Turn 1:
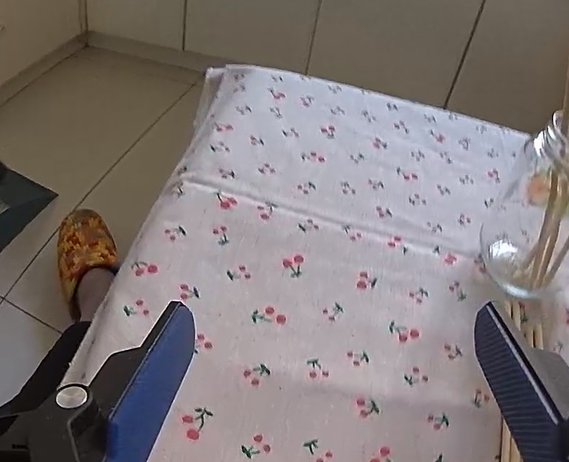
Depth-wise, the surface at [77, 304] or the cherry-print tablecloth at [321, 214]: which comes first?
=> cherry-print tablecloth at [321, 214]
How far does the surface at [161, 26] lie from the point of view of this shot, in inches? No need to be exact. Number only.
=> 45
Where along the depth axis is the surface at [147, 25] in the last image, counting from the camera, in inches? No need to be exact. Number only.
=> 45
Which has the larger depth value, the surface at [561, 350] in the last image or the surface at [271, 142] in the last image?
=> surface at [271, 142] in the last image
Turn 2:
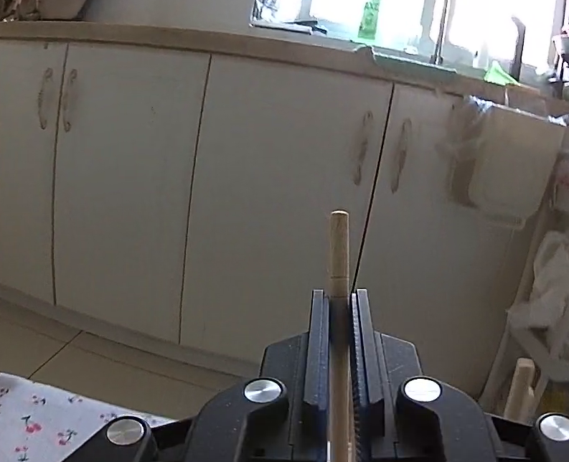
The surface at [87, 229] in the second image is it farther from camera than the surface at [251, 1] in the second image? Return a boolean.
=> false
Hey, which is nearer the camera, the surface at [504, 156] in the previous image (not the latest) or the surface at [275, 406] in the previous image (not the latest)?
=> surface at [275, 406] in the previous image (not the latest)
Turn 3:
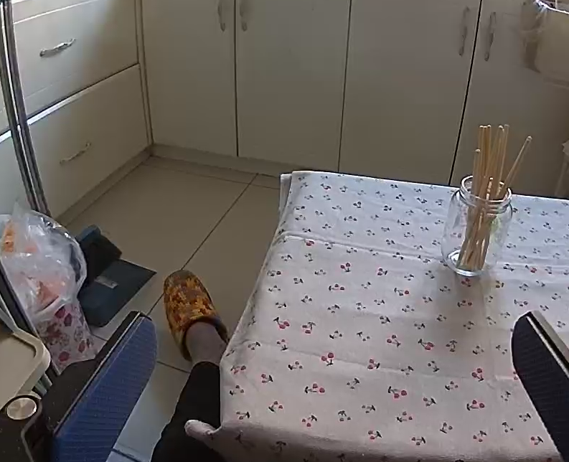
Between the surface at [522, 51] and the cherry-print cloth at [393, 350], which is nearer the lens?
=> cherry-print cloth at [393, 350]
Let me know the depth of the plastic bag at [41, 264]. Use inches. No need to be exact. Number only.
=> 29
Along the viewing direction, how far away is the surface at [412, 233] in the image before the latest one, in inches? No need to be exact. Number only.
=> 34
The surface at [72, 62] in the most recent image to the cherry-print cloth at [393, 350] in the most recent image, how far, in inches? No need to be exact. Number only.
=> 47
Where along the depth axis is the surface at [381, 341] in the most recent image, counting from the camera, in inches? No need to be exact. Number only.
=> 18
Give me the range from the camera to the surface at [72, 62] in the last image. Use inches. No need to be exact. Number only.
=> 45
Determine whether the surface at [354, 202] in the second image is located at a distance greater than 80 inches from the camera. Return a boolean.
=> false
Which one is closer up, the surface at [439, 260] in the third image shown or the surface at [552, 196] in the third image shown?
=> surface at [439, 260] in the third image shown
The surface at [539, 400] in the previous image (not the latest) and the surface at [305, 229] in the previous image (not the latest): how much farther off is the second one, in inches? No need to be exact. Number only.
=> 9
